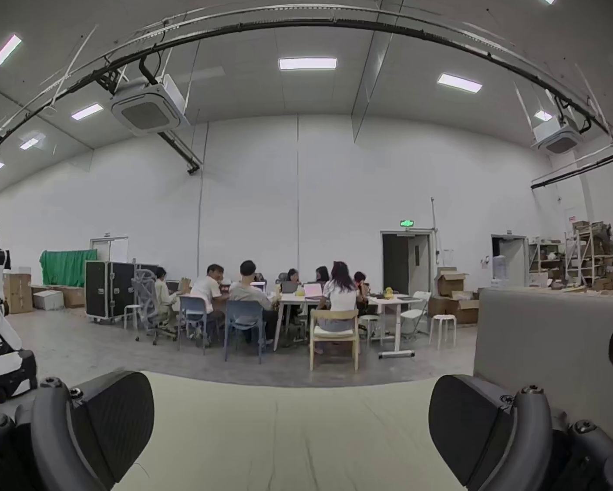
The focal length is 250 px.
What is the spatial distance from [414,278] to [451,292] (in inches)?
57.27

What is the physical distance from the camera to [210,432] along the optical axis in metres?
0.720

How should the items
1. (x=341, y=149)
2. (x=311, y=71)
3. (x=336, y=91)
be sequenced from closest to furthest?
1. (x=311, y=71)
2. (x=336, y=91)
3. (x=341, y=149)

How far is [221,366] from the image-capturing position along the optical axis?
2.629 meters

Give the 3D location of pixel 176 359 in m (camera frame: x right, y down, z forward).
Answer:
(-1.662, 1.465, 2.682)

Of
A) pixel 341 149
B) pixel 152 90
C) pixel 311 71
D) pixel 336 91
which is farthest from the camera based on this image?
pixel 341 149

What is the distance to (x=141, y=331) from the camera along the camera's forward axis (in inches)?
147.19

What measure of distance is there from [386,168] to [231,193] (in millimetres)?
4216

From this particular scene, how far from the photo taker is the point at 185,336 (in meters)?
3.852

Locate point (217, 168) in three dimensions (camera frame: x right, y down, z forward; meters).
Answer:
(-2.413, -2.122, 6.307)

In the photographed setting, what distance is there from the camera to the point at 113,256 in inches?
235.48

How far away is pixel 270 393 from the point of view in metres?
1.127

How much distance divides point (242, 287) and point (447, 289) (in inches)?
196.53

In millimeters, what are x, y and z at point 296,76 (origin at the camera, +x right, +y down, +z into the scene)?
(-195, -3980, 4996)

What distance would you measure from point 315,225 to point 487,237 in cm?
530.2

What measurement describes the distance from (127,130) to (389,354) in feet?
29.376

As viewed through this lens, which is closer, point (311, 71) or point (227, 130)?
point (311, 71)

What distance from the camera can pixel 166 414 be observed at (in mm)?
791

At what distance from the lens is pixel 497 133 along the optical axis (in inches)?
251.84

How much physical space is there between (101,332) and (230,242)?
12.113 ft

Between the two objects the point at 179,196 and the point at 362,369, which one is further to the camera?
the point at 179,196

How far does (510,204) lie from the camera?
6.429m
